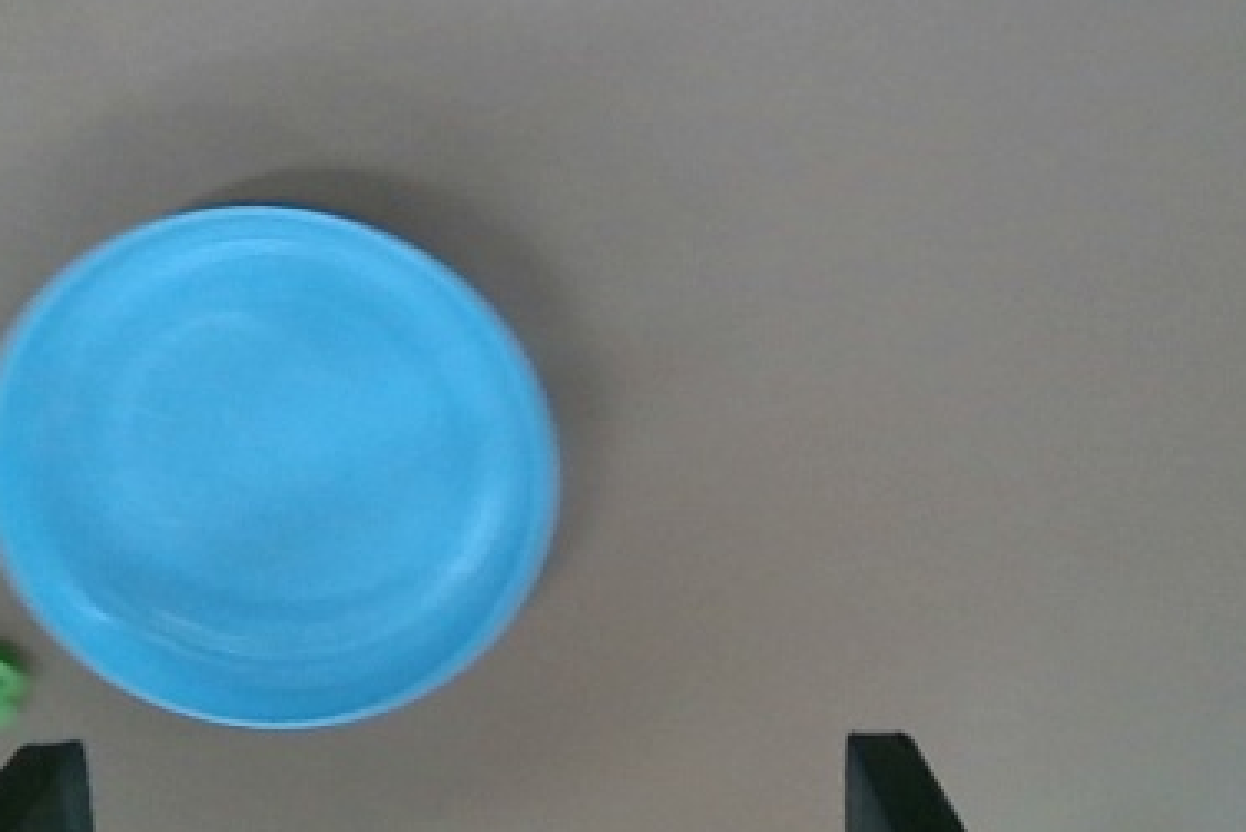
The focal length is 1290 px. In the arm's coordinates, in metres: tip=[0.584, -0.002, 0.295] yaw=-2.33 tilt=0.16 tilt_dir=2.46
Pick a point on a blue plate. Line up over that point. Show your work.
Blue plate: pixel (273, 462)
Where the gripper would land: (502, 234)
Gap right in the picture ≈ -0.086 m
Gap up in the picture ≈ -0.082 m
Picture right, in the arm's axes = (cos(yaw), sin(yaw)) = (cos(-2.33), sin(-2.33)) = (-0.688, -0.725)
Picture up, in the arm's axes = (-sin(yaw), cos(yaw)) = (0.725, -0.688)
Move = gap right × picture right + gap up × picture up = -0.086 × (-0.688, -0.725) + (-0.082) × (0.725, -0.688) = (0.000, 0.119) m
Target = tip + move = (0.584, -0.002) + (0.000, 0.119) = (0.584, 0.117) m
Length of the move = √(0.000² + 0.119²) = 0.119 m
Lined up before the move (within 0.02 m)? 0.119 ≥ 0.02, so no
